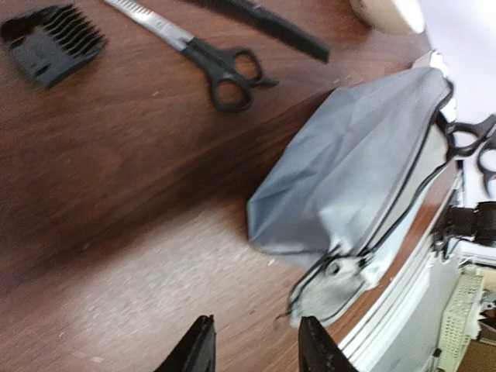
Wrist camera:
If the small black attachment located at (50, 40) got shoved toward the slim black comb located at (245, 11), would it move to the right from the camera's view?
Yes.
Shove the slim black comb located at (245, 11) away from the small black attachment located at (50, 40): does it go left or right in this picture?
Right.
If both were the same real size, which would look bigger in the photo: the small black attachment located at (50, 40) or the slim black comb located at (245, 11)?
The small black attachment.
